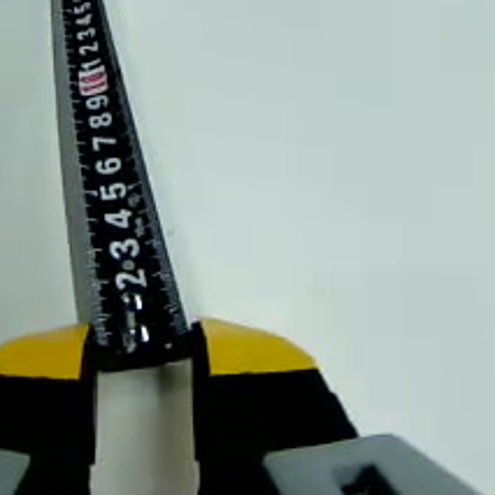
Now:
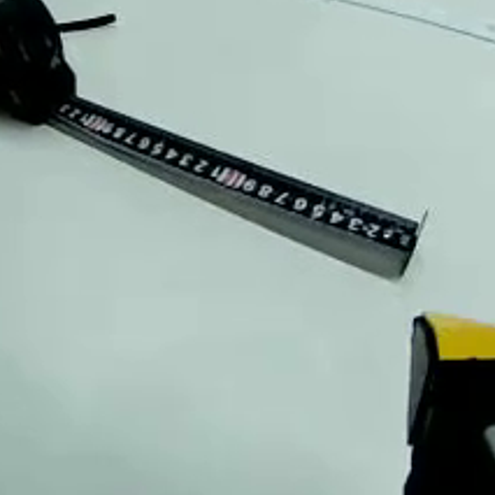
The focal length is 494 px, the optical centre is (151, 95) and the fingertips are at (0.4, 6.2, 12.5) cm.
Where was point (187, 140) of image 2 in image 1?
[105, 18]
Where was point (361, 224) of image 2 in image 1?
[120, 227]
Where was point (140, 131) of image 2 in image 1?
out of view
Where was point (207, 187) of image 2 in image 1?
[65, 72]
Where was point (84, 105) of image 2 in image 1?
out of view
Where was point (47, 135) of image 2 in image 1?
out of view
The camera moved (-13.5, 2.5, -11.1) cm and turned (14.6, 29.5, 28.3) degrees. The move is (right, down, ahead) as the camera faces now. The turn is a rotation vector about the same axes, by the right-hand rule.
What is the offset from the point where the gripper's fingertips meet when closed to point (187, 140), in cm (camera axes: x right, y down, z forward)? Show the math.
In image 1: (105, 18)
Lens distortion: small
Without the rotation = (105, 18) rotated by (-14.6, -29.5, -28.3) degrees = (-188, 251)
Shift in x = -188 - 187 = -375 px
Pixels from centre = -188 - 151 = -339 px
Depth = (focal length · move right - pixels from centre · move ahead) / shift = (494 · (-13.5) - (-339) · (-11.1)) / (-375) = (-6669 - 3762.9) / (-375) = -10431.9 / (-375) = 27.8 cm
Right of the camera = (x - centre x) · depth / focal length = (187 - 151) · 27.8 / 494 = 2.0 cm
Down from the camera = (y - centre y) · depth / focal length = (140 - 95) · 27.8 / 494 = 2.5 cm
Offset = (right, down, depth) - fingertips = (2.0, 2.5, 27.8) - (0.4, 6.2, 12.5) = (1.6, -3.7, 15.3) cm
Between the fingers? no
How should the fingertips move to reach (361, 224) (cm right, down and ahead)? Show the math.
In image 1: (120, 227)
Lens distortion: large, but it has little effect on this depth
Without the rotation = (120, 227) rotated by (-14.6, -29.5, -28.3) degrees = (-50, 478)
Shift in x = -50 - 361 = -411 px
Pixels from centre = -50 - 151 = -201 px
Depth = (focal length · move right - pixels from centre · move ahead) / shift = (494 · (-13.5) - (-201) · (-11.1)) / (-411) = (-6669 - 2231.1) / (-411) = -8900.1 / (-411) = 21.7 cm
Right of the camera ≈ 10.1 cm
Down from the camera ≈ 6.2 cm
Offset = (right, down, depth) - fingertips = (10.1, 6.2, 21.7) - (0.4, 6.2, 12.5) = (9.7, 0.0, 9.2) cm
Between the fingers? no
